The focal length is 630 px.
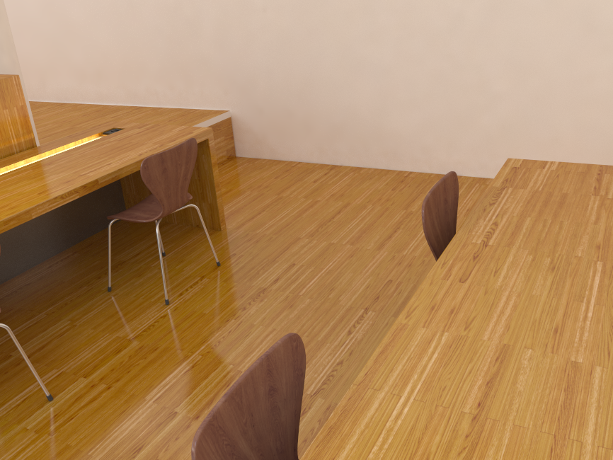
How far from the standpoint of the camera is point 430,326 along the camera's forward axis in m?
1.49

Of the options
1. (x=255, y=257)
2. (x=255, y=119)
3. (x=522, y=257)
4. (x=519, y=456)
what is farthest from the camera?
(x=255, y=119)

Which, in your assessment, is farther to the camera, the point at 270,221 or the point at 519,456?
the point at 270,221

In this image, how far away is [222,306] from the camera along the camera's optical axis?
287cm

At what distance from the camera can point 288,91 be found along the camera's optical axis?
4.58 m

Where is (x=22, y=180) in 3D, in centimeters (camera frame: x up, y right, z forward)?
(22, -128, 284)

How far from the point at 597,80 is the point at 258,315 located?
2.41m

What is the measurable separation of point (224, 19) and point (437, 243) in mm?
3154

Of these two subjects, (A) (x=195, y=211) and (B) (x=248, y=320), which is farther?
(A) (x=195, y=211)

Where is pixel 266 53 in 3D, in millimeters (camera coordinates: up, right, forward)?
(1285, -291, 4540)

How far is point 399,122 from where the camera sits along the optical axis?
4266mm

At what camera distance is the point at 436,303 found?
1.59 m

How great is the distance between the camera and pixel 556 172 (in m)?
2.38

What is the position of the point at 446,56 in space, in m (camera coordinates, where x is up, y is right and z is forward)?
(1.10, 0.89, 3.94)

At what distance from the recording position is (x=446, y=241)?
7.13 feet

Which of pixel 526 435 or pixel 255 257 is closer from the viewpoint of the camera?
pixel 526 435

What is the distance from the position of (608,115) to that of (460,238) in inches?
88.8

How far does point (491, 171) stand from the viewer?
4099 mm

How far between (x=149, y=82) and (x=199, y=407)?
11.7ft

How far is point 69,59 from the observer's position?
5.48 m

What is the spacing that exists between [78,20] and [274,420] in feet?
16.0

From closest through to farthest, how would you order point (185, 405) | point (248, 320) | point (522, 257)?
point (522, 257), point (185, 405), point (248, 320)

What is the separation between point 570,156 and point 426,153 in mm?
917
